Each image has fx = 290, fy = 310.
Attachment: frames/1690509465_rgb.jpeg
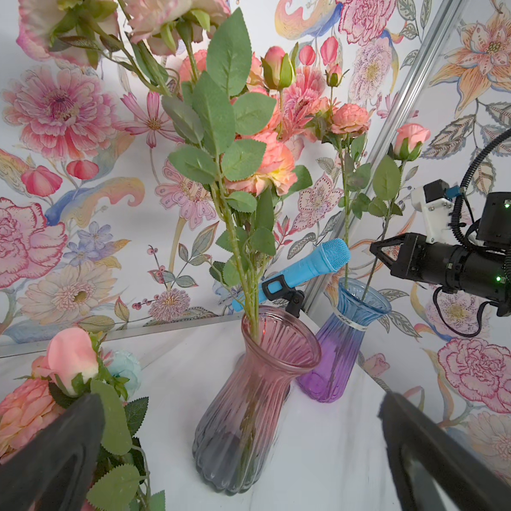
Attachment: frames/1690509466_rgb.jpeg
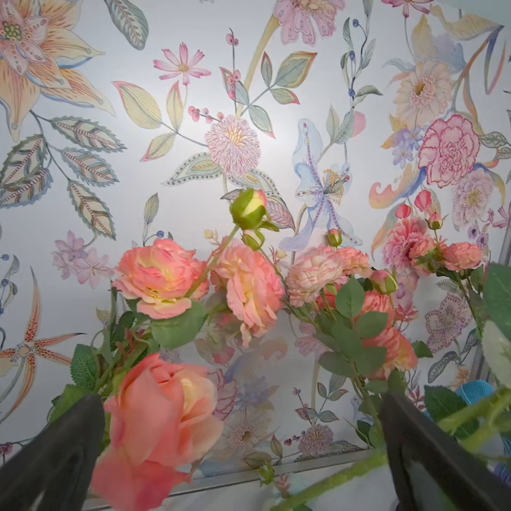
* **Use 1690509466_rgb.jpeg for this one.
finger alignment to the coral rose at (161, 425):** 4.4 centimeters left / 6.1 centimeters down
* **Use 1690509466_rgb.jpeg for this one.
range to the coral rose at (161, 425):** 15.5 centimeters
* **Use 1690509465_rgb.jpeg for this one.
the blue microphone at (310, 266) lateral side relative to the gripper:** Right
